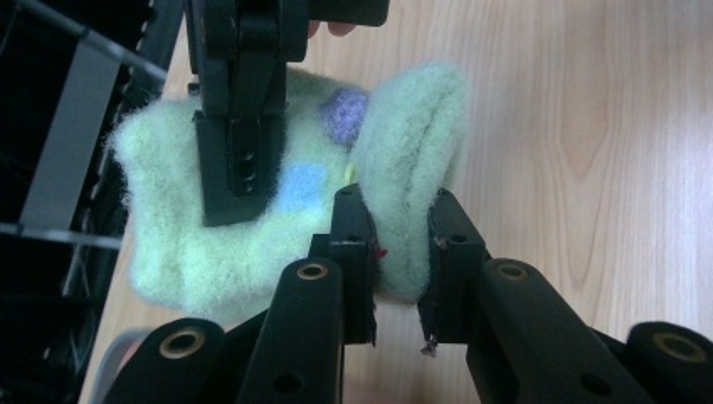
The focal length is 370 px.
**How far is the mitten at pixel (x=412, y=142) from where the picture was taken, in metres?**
0.085m

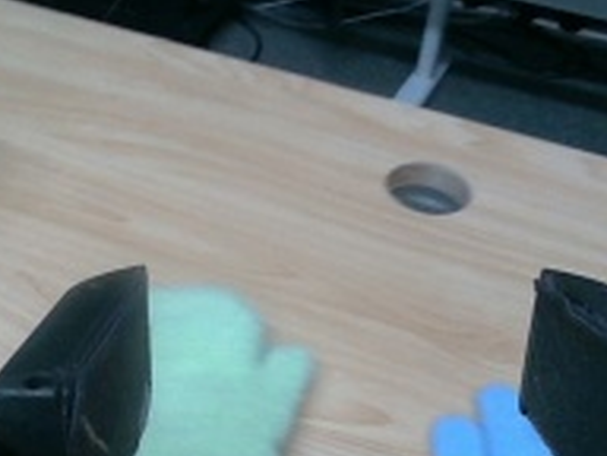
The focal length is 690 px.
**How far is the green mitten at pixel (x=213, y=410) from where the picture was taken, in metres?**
0.255m

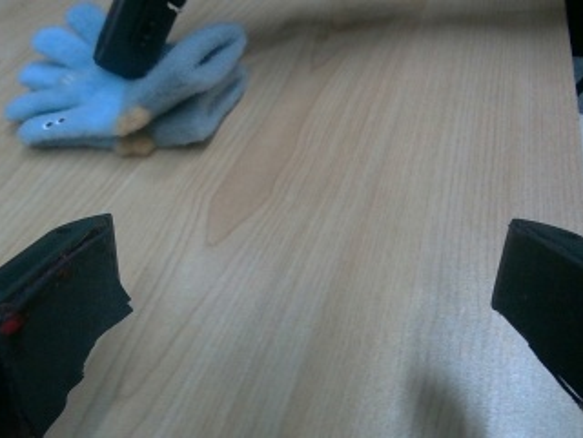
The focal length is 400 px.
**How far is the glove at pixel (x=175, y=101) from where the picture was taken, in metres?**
0.175m

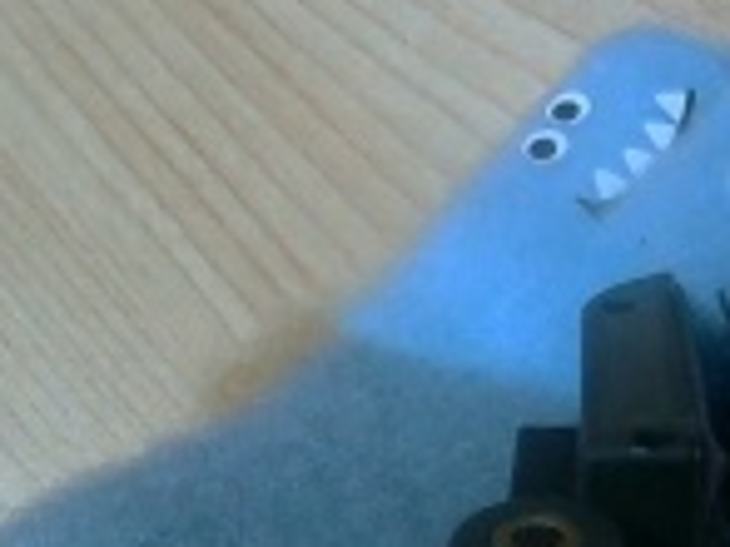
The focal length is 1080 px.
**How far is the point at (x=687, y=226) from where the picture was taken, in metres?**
0.103m

